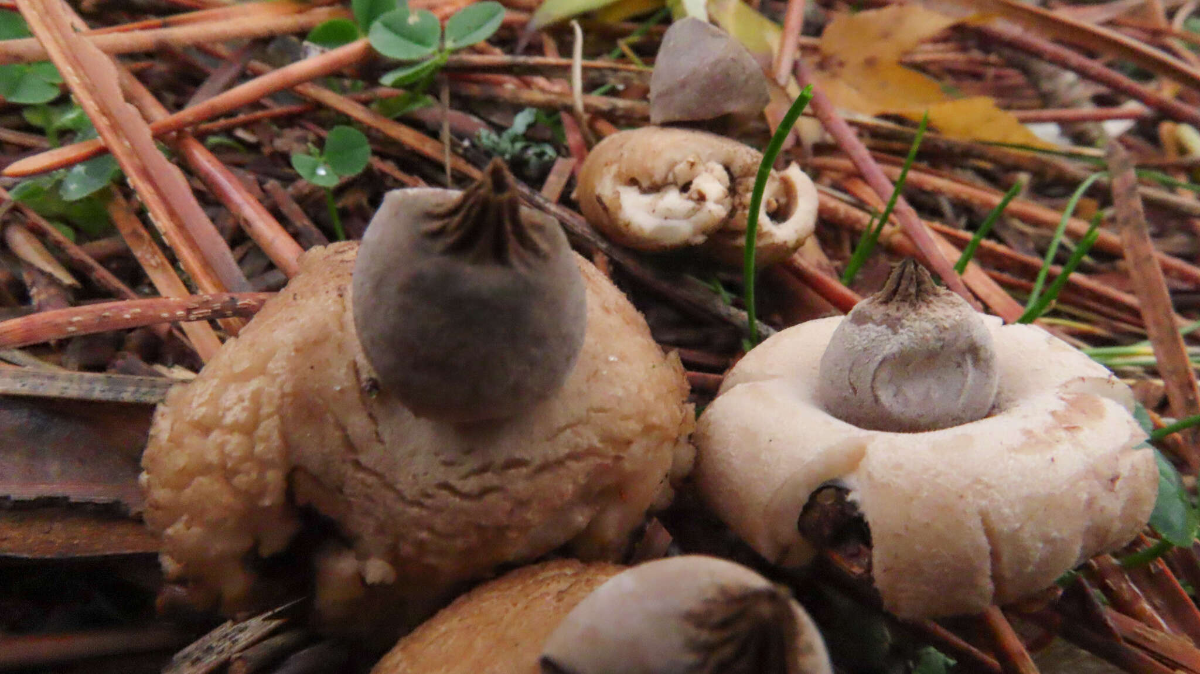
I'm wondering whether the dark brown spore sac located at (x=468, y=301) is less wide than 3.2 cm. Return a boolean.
True
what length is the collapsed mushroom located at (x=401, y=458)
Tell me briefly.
5.0 cm, roughly.
